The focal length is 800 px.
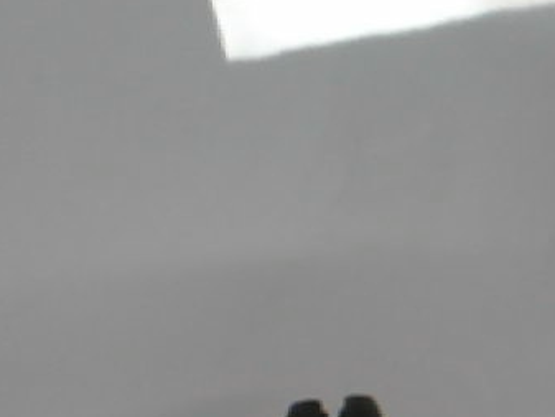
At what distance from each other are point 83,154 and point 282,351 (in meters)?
0.070

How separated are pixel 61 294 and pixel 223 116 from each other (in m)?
0.058

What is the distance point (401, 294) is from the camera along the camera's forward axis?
0.184 metres

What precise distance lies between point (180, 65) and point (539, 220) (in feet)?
0.313

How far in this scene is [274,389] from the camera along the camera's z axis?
0.605 feet

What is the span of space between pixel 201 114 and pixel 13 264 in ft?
0.191

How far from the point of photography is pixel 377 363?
0.182 metres

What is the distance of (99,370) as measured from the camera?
19.2cm

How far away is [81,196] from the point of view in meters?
0.202

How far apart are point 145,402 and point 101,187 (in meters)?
0.053

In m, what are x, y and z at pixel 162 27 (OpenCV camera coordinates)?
(-0.029, -0.045, 0.208)

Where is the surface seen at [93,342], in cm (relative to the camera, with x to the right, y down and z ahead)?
(-4.3, 3.2, 19.3)

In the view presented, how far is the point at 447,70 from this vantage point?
19.4 centimetres

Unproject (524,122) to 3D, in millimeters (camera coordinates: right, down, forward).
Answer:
(58, -20, 188)

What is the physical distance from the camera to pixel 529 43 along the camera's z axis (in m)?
0.192

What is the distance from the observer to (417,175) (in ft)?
0.623

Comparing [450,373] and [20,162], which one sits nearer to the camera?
[450,373]

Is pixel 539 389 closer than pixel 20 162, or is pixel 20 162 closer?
pixel 539 389

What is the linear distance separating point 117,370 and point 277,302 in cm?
4.1

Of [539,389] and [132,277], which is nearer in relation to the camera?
[539,389]

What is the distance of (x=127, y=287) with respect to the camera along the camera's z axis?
0.640ft
